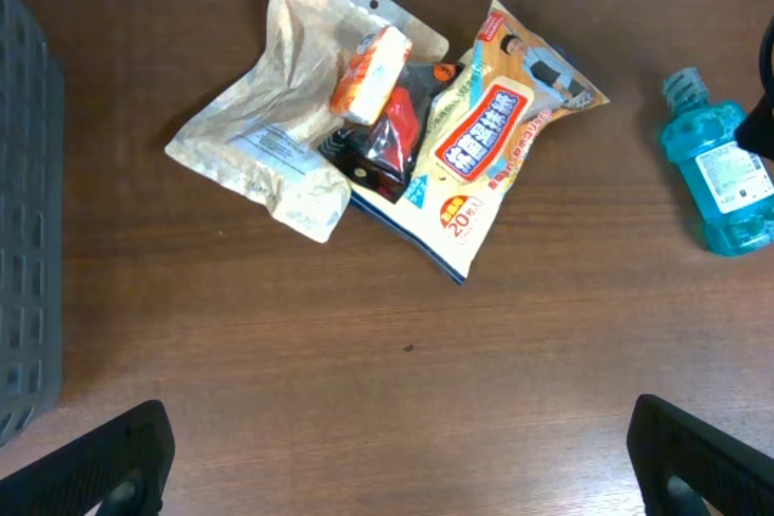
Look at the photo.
The teal bottle at pixel (x=748, y=212) is to the right of the end effector, true? True or false?
true
Along the approach direction, how far must the gripper still advance to reach the teal bottle at pixel (x=748, y=212)?
31.1 centimetres
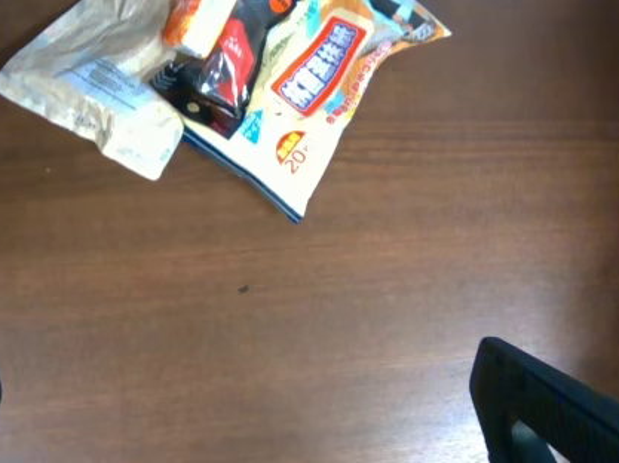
The snack packet at pixel (x=358, y=20) is to the right of the end effector, true? True or false?
true
Along the approach direction, how far must the gripper still advance to reach the snack packet at pixel (x=358, y=20)?
33.7 centimetres
